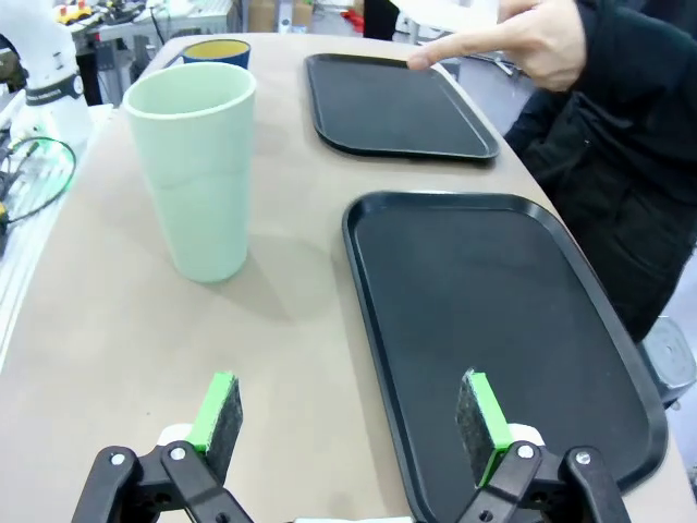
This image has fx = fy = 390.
Between the point at (x=109, y=56) and the point at (x=536, y=34), the nearer to the camera turns out to be the point at (x=536, y=34).
Between the point at (x=121, y=16) and the point at (x=228, y=417), the nearer to the camera turns out to be the point at (x=228, y=417).
Between the point at (x=673, y=137) and the point at (x=39, y=192), the nearer to the camera turns out to be the point at (x=673, y=137).
The distance of the point at (x=121, y=16) from the point at (x=673, y=137) is about 200cm.
The range from the camera to the point at (x=560, y=53) is 24cm.
Taking depth into account, the point at (x=39, y=192) and the point at (x=536, y=34) are 77cm apart.
